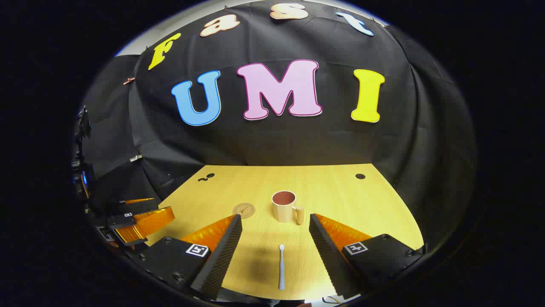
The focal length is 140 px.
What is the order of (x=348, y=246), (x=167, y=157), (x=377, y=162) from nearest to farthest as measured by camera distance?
(x=348, y=246)
(x=377, y=162)
(x=167, y=157)

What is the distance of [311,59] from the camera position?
424 millimetres

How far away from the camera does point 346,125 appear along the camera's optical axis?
566mm

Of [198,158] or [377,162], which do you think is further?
[198,158]

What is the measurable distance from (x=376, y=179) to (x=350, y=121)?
33.5 centimetres

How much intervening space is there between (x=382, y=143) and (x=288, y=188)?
57.9 centimetres

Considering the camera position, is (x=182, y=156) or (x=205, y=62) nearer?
(x=205, y=62)

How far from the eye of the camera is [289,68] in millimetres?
461

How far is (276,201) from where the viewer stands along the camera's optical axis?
1.363 ft

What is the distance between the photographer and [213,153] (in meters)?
0.802

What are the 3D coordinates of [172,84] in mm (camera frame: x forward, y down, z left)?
(494, -458, 558)

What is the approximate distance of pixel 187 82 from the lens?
0.504 meters

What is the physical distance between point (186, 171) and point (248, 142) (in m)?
0.554

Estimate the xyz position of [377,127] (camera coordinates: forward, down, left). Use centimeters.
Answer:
(52.7, -17.4, -53.0)

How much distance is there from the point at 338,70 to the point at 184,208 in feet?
3.205

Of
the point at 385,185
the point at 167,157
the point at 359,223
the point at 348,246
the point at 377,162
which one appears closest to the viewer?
the point at 348,246

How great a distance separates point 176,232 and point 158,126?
0.765 metres

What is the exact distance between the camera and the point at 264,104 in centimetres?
56.7

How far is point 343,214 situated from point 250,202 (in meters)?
0.351

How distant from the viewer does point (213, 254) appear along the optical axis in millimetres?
65

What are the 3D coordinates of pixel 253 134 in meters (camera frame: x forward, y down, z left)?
(0.663, -0.131, 0.092)

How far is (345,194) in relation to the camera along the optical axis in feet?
1.545
